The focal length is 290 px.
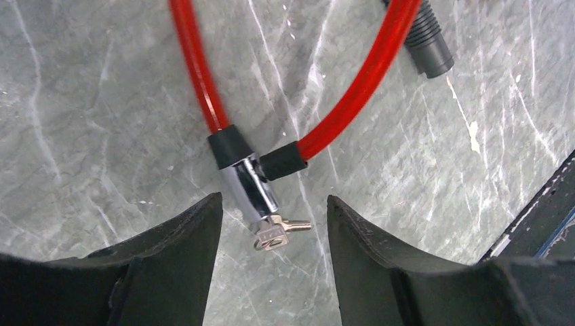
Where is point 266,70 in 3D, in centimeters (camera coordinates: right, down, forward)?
(-1.4, -6.4, 19.8)

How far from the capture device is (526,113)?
1.020 feet

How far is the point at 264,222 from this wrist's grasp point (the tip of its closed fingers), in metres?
0.04

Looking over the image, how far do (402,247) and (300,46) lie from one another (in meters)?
0.16

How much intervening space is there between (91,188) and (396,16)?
0.19 metres

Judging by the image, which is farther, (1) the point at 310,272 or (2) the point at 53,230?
(1) the point at 310,272

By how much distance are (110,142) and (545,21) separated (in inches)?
16.50

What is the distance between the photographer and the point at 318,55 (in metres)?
0.21

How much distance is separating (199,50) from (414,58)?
17.1 centimetres

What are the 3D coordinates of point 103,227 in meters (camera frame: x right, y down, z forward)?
(-0.109, 0.037, 0.173)

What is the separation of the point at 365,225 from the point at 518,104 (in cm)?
30.7

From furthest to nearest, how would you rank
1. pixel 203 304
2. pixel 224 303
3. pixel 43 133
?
pixel 224 303
pixel 43 133
pixel 203 304

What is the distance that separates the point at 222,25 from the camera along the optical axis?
18.4 centimetres

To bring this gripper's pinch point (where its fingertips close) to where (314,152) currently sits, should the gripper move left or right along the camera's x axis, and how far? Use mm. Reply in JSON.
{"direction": "right", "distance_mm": 22}

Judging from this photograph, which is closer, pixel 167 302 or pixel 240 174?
pixel 167 302

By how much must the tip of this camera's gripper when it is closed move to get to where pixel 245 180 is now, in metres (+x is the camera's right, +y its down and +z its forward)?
(-0.018, -0.008, 0.027)

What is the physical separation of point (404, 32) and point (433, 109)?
0.474ft

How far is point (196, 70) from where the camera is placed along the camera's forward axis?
0.564 ft

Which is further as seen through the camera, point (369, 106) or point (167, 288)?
point (369, 106)

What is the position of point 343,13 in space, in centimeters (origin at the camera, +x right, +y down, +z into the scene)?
(4.2, -11.1, 21.5)

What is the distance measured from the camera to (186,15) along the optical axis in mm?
168

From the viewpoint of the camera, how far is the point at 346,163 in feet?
0.76

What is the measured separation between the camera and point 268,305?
0.727 feet

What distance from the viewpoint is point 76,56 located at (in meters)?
0.16

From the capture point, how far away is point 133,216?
17.8cm

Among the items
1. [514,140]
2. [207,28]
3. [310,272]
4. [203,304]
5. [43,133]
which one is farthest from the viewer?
[514,140]

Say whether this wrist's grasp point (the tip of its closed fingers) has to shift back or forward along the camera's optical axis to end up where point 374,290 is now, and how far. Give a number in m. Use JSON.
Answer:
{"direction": "back", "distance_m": 0.079}
